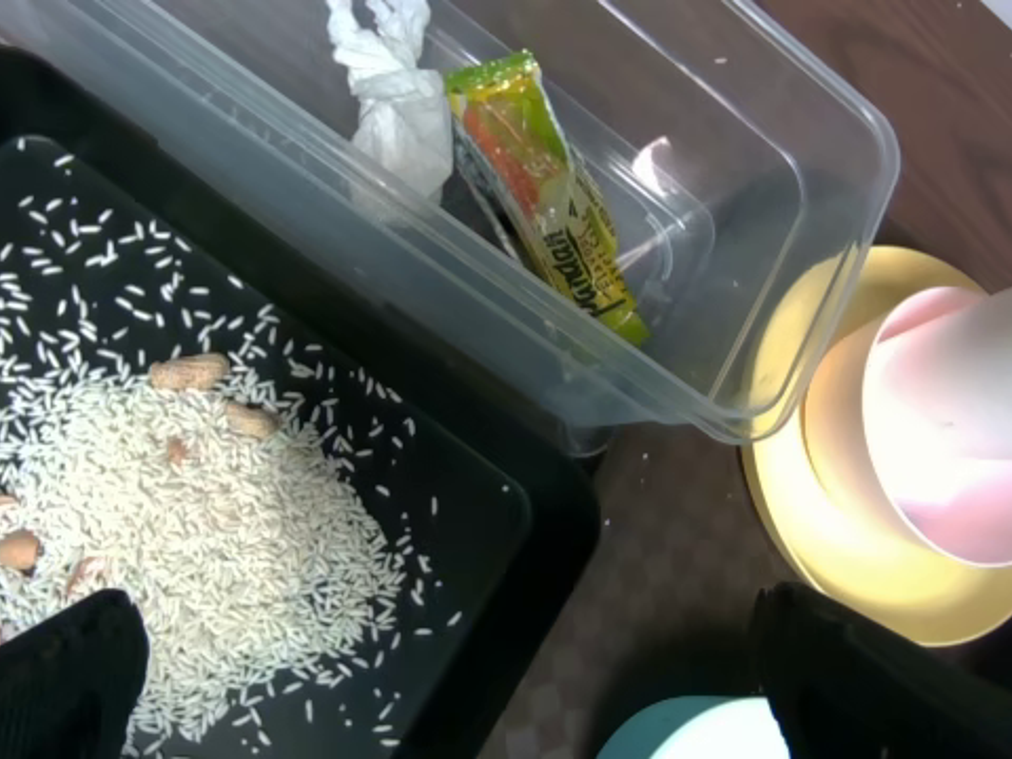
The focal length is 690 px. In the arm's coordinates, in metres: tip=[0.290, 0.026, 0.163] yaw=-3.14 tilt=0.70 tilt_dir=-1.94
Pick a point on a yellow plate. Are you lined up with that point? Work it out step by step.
Yellow plate: at (937, 599)
Going straight down, the gripper lands at: (308, 551)
Offset right in the image ≈ 0.287 m
Offset up in the image ≈ -0.022 m
Image right, in the arm's axes = (cos(yaw), sin(yaw)) = (cos(-3.14), sin(-3.14)) = (-1.000, -0.002)
Image up, in the arm's axes = (-sin(yaw), cos(yaw)) = (0.002, -1.000)
Move = offset right × image right + offset up × image up = 0.287 × (-1.000, -0.002) + (-0.022) × (0.002, -1.000) = (-0.287, 0.021) m
Target = tip + move = (0.290, 0.026) + (-0.287, 0.021) = (0.003, 0.047) m
Length of the move = √((-0.287)² + 0.021²) = 0.288 m
Lined up (within 0.02 m)? 0.288 ≥ 0.02, so no
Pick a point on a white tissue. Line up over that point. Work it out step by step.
White tissue: at (403, 135)
Going straight down, the gripper lands at: (308, 551)
Offset right in the image ≈ 0.024 m
Offset up in the image ≈ 0.152 m
Image right, in the arm's axes = (cos(yaw), sin(yaw)) = (cos(-3.14), sin(-3.14)) = (-1.000, -0.002)
Image up, in the arm's axes = (-sin(yaw), cos(yaw)) = (0.002, -1.000)
Move = offset right × image right + offset up × image up = 0.024 × (-1.000, -0.002) + 0.152 × (0.002, -1.000) = (-0.024, -0.152) m
Target = tip + move = (0.290, 0.026) + (-0.024, -0.152) = (0.266, -0.126) m
Length of the move = √((-0.024)² + (-0.152)²) = 0.154 m
Lined up before the move (within 0.02 m)? 0.154 ≥ 0.02, so no
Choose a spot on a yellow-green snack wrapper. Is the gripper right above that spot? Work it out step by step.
Yellow-green snack wrapper: at (534, 178)
Going straight down, the gripper lands at: (308, 551)
Offset right in the image ≈ 0.081 m
Offset up in the image ≈ 0.149 m
Image right, in the arm's axes = (cos(yaw), sin(yaw)) = (cos(-3.14), sin(-3.14)) = (-1.000, -0.002)
Image up, in the arm's axes = (-sin(yaw), cos(yaw)) = (0.002, -1.000)
Move = offset right × image right + offset up × image up = 0.081 × (-1.000, -0.002) + 0.149 × (0.002, -1.000) = (-0.081, -0.149) m
Target = tip + move = (0.290, 0.026) + (-0.081, -0.149) = (0.209, -0.123) m
Length of the move = √((-0.081)² + (-0.149)²) = 0.170 m
Lined up (within 0.02 m)? 0.170 ≥ 0.02, so no
